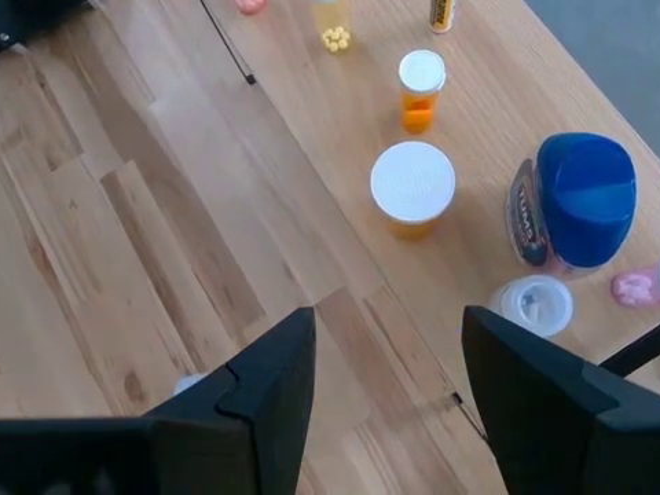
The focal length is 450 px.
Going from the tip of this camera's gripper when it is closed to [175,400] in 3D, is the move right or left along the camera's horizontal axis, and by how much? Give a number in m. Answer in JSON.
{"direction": "left", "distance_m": 0.039}

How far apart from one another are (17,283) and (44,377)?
0.107 m

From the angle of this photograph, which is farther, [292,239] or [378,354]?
[292,239]

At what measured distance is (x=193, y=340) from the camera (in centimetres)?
45.6

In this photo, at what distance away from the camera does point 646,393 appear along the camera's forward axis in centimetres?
6.2

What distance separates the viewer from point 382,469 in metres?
0.411

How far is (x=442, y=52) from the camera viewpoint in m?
0.317

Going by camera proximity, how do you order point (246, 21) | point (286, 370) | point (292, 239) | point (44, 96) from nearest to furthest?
point (286, 370) < point (246, 21) < point (292, 239) < point (44, 96)

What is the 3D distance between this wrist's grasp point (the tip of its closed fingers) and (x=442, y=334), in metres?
0.185

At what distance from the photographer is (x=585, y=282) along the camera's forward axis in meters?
0.274

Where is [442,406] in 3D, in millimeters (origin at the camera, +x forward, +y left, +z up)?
(415, -106, -150)

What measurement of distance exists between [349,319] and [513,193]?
0.223 metres

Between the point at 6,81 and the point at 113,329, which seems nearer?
the point at 113,329

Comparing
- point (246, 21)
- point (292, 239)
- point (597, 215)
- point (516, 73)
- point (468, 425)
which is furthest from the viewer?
point (292, 239)

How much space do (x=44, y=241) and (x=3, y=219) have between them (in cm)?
5.9

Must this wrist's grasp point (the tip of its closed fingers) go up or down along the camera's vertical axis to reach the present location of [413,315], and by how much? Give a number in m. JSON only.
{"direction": "down", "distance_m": 0.025}

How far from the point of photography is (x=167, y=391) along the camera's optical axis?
0.449m

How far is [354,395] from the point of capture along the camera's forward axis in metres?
0.426

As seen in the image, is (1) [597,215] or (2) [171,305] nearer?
(1) [597,215]

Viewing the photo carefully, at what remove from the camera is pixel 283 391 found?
74 millimetres

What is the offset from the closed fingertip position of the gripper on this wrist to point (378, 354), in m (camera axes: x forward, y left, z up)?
(0.322, -0.031, -0.085)

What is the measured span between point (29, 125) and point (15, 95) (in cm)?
4.5

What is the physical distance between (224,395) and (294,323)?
0.032 meters

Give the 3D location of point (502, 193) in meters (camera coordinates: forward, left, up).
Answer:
(0.293, -0.116, 0.037)

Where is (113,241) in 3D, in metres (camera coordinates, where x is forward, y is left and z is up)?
(0.488, 0.231, 0.007)

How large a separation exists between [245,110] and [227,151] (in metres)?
0.051

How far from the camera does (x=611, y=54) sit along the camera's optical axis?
1.313 metres
